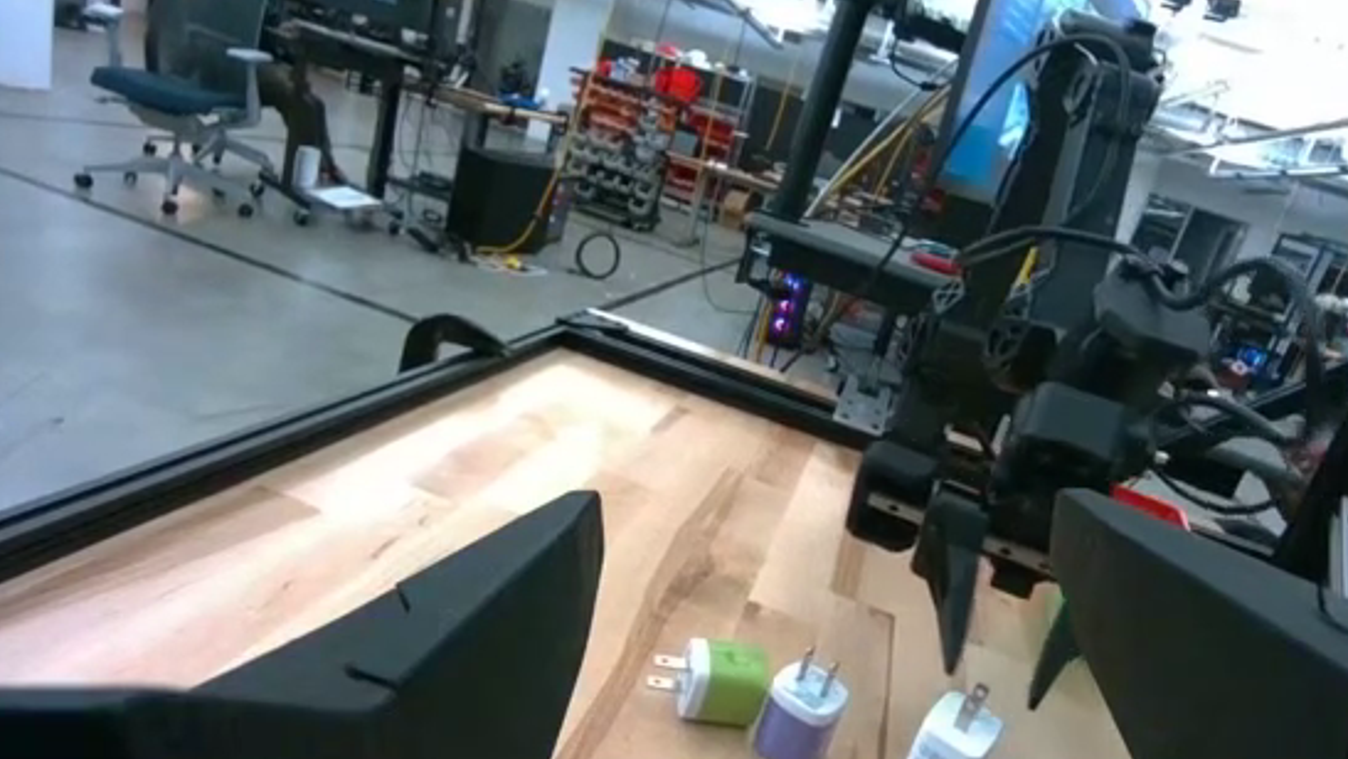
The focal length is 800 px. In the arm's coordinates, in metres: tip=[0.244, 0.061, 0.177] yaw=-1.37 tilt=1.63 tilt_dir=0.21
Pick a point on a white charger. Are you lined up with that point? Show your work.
White charger: pixel (959, 733)
Spot straight below the gripper: below the picture
Error right in the picture ≈ 0.116 m
Error up in the picture ≈ 0.169 m
Picture right, in the arm's axes = (cos(yaw), sin(yaw)) = (cos(-1.37), sin(-1.37)) = (0.199, -0.980)
Picture up, in the arm's axes = (-sin(yaw), cos(yaw)) = (0.980, 0.199)
Move = error right × picture right + error up × picture up = 0.116 × (0.199, -0.980) + 0.169 × (0.980, 0.199) = (0.189, -0.080) m
New position = tip + move = (0.244, 0.061) + (0.189, -0.080) = (0.433, -0.019) m
Distance to move = √(0.189² + (-0.080)²) = 0.205 m
Lined up (within 0.02 m)? 0.205 ≥ 0.02, so no
